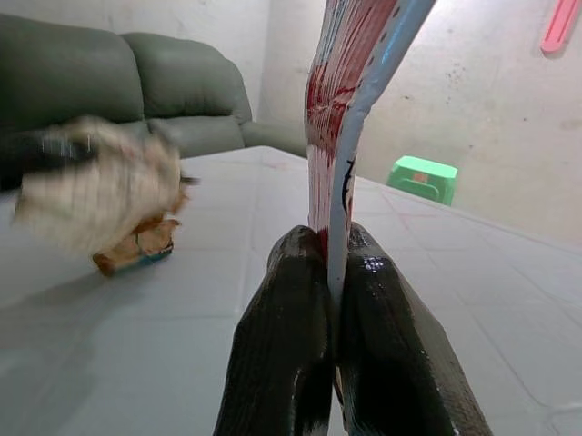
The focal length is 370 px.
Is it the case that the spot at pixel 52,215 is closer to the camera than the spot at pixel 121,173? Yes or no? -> Yes.
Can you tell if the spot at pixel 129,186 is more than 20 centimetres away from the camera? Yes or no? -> Yes.
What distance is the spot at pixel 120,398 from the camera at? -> Depth: 20.7 centimetres.
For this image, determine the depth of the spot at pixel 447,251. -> 46.6 centimetres, roughly.
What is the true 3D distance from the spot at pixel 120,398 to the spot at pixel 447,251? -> Close to 39.6 centimetres.
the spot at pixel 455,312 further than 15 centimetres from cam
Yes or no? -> Yes.
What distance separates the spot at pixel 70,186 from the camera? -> The camera is 23.2 centimetres from the spot at pixel 70,186.
